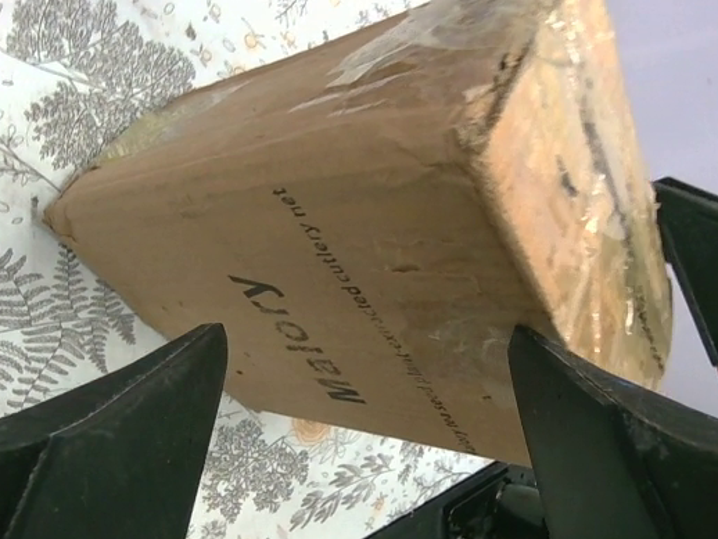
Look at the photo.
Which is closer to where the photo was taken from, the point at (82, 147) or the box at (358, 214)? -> the box at (358, 214)
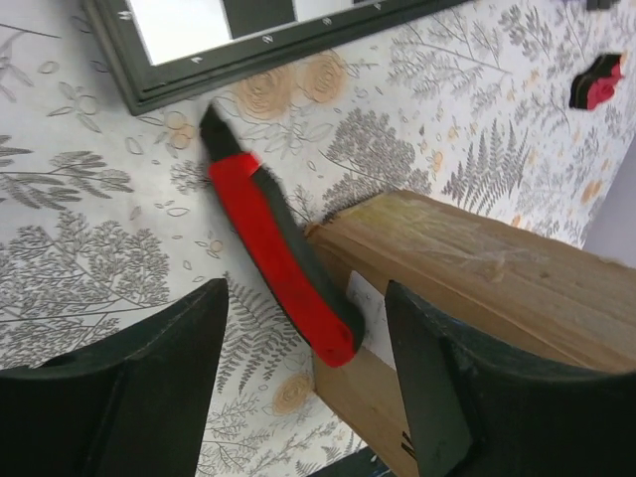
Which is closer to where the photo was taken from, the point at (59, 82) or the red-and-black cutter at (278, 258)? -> the point at (59, 82)
